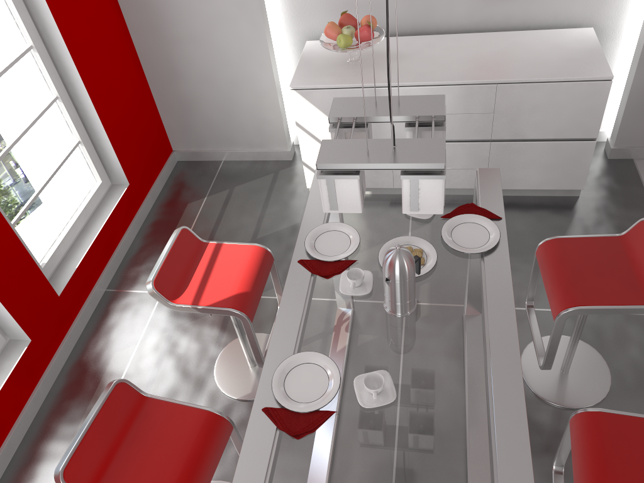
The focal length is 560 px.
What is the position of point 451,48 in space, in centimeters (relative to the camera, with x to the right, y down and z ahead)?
(80, -120, 345)

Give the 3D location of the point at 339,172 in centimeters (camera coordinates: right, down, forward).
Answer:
(4, -17, 134)

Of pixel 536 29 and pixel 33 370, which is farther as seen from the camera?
pixel 536 29

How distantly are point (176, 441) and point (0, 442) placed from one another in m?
1.37

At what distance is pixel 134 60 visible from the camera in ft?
12.7

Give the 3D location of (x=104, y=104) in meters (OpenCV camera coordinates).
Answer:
(-1.37, -0.86, 3.51)

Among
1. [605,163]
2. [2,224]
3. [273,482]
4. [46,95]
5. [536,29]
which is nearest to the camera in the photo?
[273,482]

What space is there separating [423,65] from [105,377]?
8.40 ft

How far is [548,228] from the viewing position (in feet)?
11.4

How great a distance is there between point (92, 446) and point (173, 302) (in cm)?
68

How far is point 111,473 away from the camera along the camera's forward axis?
1872mm

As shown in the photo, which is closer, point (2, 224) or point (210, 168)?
point (2, 224)

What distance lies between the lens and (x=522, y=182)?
3.57 metres

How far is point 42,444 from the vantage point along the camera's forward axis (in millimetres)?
2815

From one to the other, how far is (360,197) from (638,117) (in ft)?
10.1

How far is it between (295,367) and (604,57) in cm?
261

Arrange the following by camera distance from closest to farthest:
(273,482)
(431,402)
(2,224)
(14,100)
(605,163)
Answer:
(273,482) < (431,402) < (2,224) < (14,100) < (605,163)

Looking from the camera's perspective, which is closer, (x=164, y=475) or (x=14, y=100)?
(x=164, y=475)

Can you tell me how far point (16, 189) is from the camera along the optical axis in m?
2.96

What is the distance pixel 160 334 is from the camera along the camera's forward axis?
3235 mm

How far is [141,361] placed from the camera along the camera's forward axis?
311 centimetres

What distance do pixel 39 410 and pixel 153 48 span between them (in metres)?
2.42

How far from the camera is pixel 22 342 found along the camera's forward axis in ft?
9.58
